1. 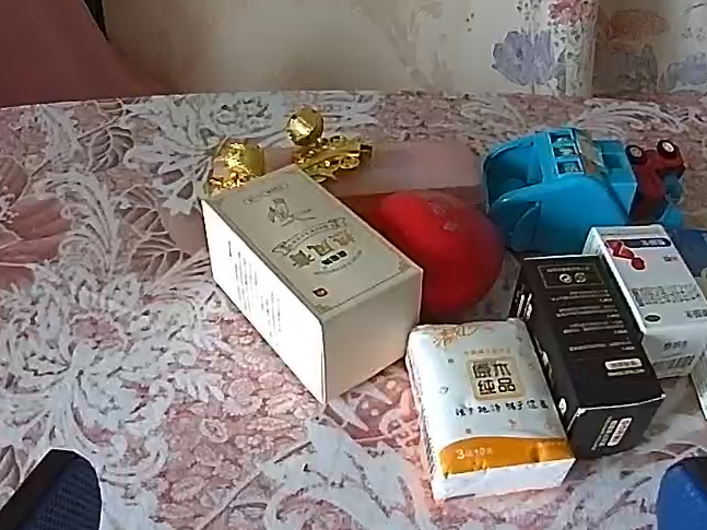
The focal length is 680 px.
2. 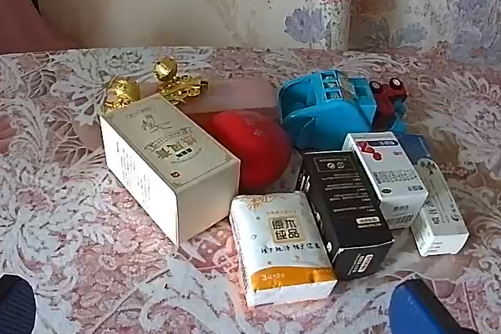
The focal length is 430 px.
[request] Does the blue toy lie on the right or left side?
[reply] right
